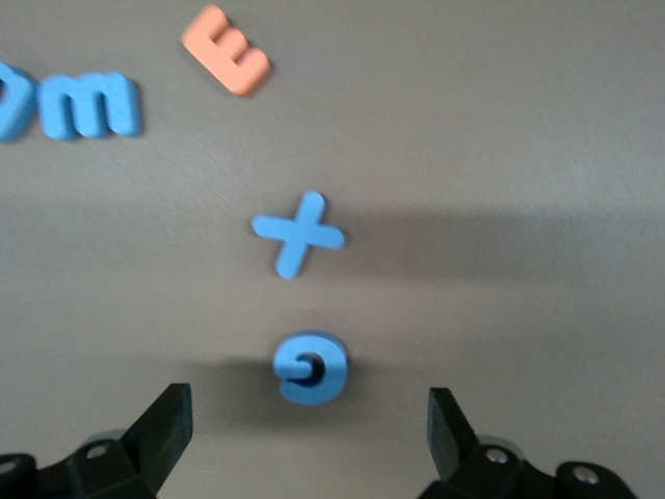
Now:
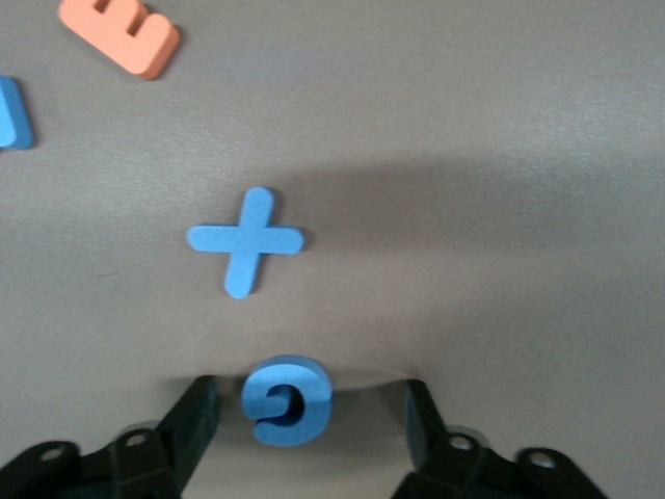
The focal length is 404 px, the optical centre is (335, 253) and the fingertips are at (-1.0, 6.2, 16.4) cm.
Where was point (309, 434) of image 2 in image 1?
[325, 396]
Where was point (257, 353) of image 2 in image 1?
[291, 326]
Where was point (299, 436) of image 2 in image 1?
[317, 396]
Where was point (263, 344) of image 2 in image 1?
[297, 319]
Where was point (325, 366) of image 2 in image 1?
[346, 344]
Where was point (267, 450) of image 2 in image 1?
[288, 405]
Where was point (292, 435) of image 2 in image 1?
[311, 395]
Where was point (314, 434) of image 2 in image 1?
[329, 396]
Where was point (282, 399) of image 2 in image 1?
[307, 364]
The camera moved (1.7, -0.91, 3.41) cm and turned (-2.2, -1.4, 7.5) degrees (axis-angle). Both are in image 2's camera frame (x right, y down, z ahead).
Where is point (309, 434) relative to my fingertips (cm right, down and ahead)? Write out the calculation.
Match in image 1: (325, 396)
Lens distortion: small
With the camera's turn undone = (325, 396) rotated by (2.2, 1.4, -7.5) degrees = (352, 378)
Parallax in y = 378 − 434 = -56 px
Pixels from centre = 378 − 253 = 125 px
Depth = (focal length × move down − pixels from centre × move ahead) ÷ parallax = (404 × (-0.91) − 125 × 3.41) ÷ (-56) = (-367.64 − 426.25) ÷ (-56) = -793.89 ÷ (-56) = 14.2 cm
Right of the camera = (x − centre x) × depth ÷ focal length = (309 − 335) × 14.2 ÷ 404 = -0.9 cm
Down from the camera = (y − centre y) × depth ÷ focal length = (434 − 253) × 14.2 ÷ 404 = 6.4 cm
Offset = (right, down, depth) − fingertips = (-0.9, 6.4, 14.2) − (-1.0, 6.2, 16.4) = (0.1, 0.2, -2.2) cm
Between the fingers? yes
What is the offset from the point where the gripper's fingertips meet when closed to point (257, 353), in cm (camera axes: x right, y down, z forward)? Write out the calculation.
Match in image 1: (291, 326)
Lens distortion: small
With the camera's turn undone = (291, 326) rotated by (2.2, 1.4, -7.5) degrees = (310, 314)
Parallax in x = 310 − 257 = 53 px
Pixels from centre = 310 − 335 = -25 px
Depth = (focal length × move right − pixels from centre × move ahead) ÷ parallax = (404 × 1.7 − (-25) × 3.41) ÷ 53 = (686.8 − (-85.25)) ÷ 53 = 772.05 ÷ 53 = 14.6 cm
Right of the camera = (x − centre x) × depth ÷ focal length = (257 − 335) × 14.6 ÷ 404 = -2.8 cm
Down from the camera = (y − centre y) × depth ÷ focal length = (353 − 253) × 14.6 ÷ 404 = 3.6 cm
Offset = (right, down, depth) − fingertips = (-2.8, 3.6, 14.6) − (-1.0, 6.2, 16.4) = (-1.8, -2.6, -1.8) cm
Between the fingers? no
